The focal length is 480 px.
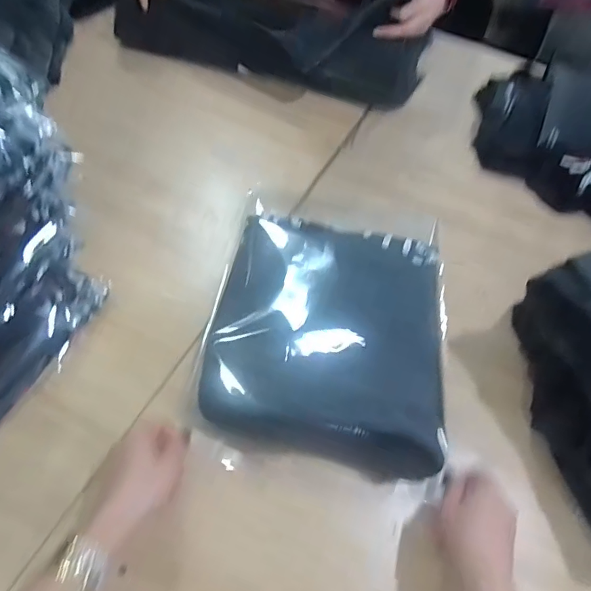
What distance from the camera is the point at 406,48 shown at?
797 millimetres

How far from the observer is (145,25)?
0.85 m

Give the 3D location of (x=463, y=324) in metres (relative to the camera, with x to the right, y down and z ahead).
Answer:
(0.219, 0.037, 0.631)

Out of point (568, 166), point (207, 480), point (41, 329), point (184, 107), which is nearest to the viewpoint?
point (207, 480)

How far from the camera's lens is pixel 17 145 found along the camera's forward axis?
1.407ft

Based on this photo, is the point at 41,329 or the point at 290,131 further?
the point at 290,131

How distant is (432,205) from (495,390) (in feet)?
0.99

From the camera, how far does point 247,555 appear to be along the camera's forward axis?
0.47 meters

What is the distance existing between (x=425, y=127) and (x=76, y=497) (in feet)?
2.51

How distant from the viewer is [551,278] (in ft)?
1.68

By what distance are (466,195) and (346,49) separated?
0.32 meters

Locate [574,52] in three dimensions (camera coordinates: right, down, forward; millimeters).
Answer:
(573, -500, 993)

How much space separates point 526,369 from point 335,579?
33.5cm

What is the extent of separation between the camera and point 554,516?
510 mm

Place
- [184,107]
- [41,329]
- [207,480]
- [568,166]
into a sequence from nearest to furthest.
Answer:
[207,480] → [41,329] → [568,166] → [184,107]

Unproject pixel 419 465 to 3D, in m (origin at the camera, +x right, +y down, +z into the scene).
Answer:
(0.127, 0.176, 0.501)

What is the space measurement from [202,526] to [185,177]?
51.3 centimetres

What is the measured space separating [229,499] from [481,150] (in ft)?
2.25

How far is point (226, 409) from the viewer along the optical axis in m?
0.51

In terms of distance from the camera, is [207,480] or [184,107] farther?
[184,107]

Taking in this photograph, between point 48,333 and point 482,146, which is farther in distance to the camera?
point 482,146

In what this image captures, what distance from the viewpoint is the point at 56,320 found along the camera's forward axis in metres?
0.56

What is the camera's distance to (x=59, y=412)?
52.6 cm
